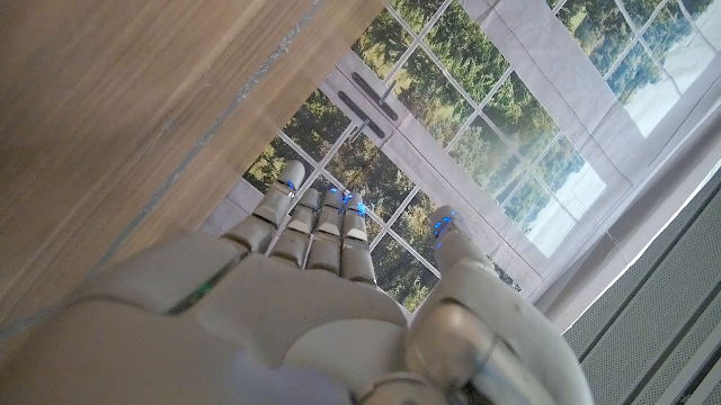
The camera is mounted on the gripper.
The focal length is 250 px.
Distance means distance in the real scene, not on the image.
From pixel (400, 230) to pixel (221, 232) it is 39 cm.
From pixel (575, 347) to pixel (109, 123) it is 172 cm.
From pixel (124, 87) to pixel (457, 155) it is 57 cm.
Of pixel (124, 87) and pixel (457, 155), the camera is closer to pixel (124, 87).
